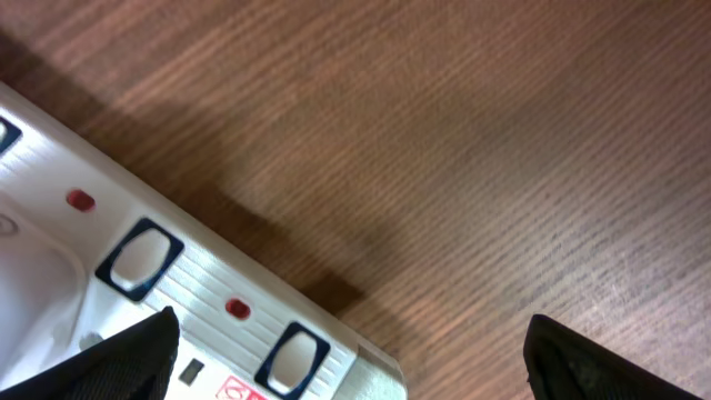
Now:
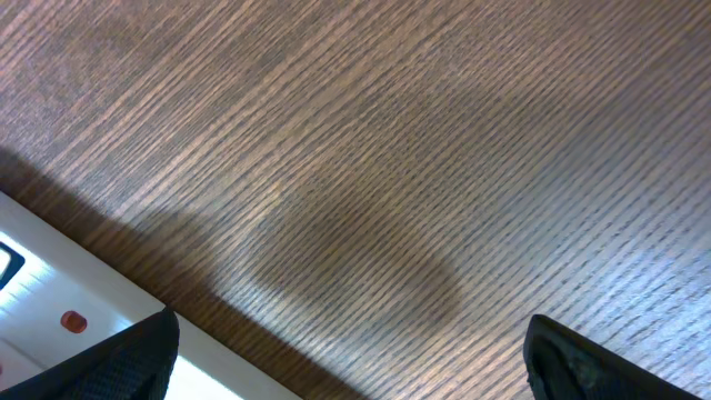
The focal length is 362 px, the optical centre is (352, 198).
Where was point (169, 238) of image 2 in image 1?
[177, 132]
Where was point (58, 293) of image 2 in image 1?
[61, 169]
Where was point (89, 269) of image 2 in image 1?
[92, 154]
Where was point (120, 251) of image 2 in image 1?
[123, 142]
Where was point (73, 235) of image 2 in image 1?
[68, 122]
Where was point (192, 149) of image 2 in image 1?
[208, 41]
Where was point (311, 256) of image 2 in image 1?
[324, 158]
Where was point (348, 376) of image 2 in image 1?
[351, 275]
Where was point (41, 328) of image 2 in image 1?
[44, 205]
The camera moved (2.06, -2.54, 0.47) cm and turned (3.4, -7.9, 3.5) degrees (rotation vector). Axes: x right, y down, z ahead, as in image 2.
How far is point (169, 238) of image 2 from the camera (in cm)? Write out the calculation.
Match in image 1: (177, 132)
Lens distortion: small
With the camera's turn undone = (177, 132) rotated by (-3.4, 7.9, -3.5) degrees = (233, 166)
Shift in y = 166 - 238 = -72 px
Pixels from centre = 166 - 198 = -32 px
Depth = (focal length · move down - pixels from centre · move ahead) / shift = (362 · (-2.54) - (-32) · 0.47) / (-72) = (-919.48 - (-15.04)) / (-72) = -904.44 / (-72) = 12.6 cm
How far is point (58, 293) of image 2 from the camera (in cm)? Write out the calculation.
Match in image 1: (61, 169)
Lens distortion: small
With the camera's turn undone = (61, 169) rotated by (-3.4, 7.9, -3.5) degrees = (135, 207)
Shift in y = 207 - 293 = -86 px
Pixels from centre = 207 - 198 = 9 px
Depth = (focal length · move down - pixels from centre · move ahead) / shift = (362 · (-2.54) - 9 · 0.47) / (-86) = (-919.48 - 4.23) / (-86) = -923.71 / (-86) = 10.7 cm
